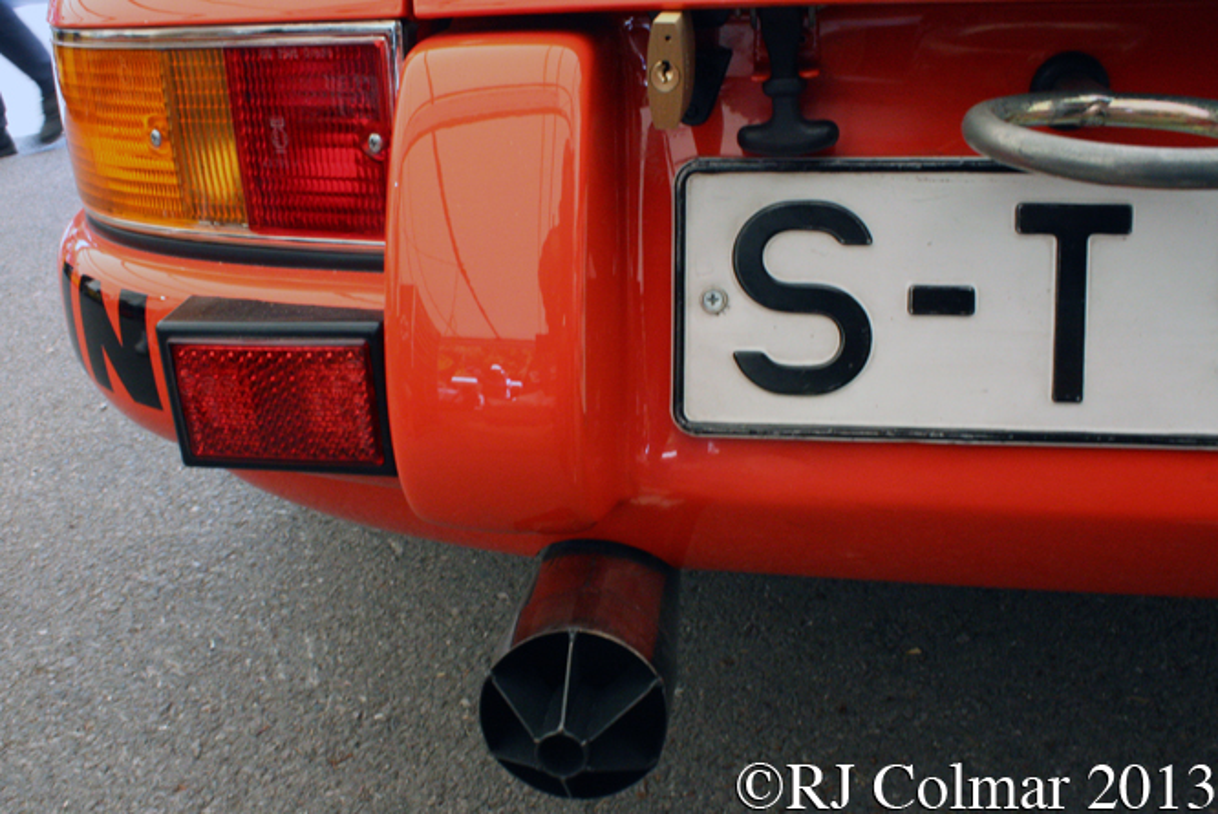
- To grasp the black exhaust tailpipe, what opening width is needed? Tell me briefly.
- Just about 0.066 metres.
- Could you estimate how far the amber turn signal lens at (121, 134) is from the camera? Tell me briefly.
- The depth is 0.688 metres.
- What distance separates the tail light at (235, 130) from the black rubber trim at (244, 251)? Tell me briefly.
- 0.052 metres or so.
